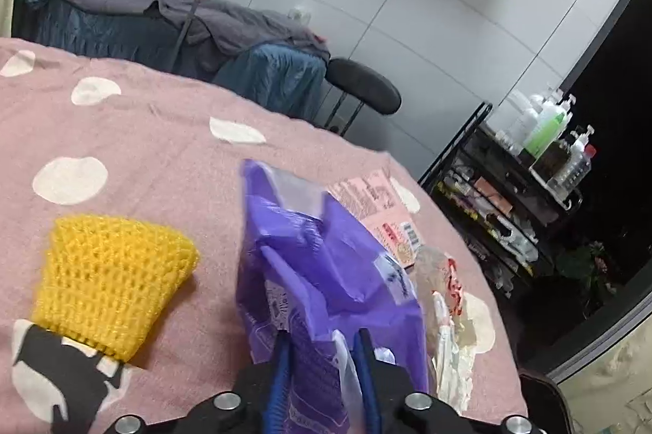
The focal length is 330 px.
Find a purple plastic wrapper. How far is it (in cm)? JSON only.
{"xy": [315, 274], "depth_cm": 12.5}
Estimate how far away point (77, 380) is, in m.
0.106
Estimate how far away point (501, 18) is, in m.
0.861
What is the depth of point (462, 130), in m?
1.120
